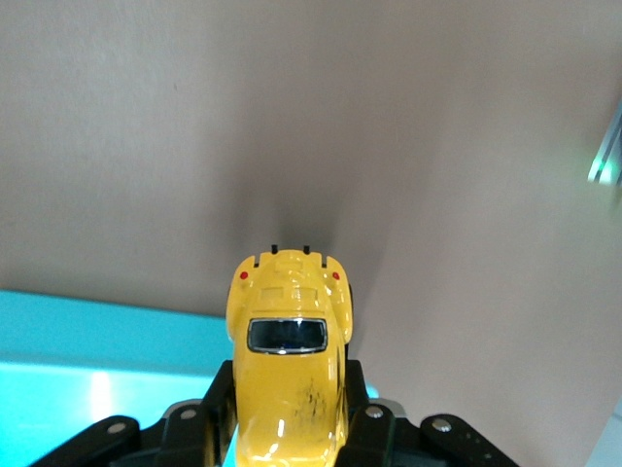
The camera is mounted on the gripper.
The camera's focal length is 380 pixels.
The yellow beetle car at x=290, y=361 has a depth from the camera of 0.119m.
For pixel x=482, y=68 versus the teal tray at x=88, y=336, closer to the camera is the teal tray at x=88, y=336.
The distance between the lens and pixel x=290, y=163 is 0.328m.
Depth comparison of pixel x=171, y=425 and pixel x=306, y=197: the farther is pixel x=306, y=197.
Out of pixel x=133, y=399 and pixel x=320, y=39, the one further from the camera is pixel x=133, y=399.
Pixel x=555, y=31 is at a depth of 0.357m.
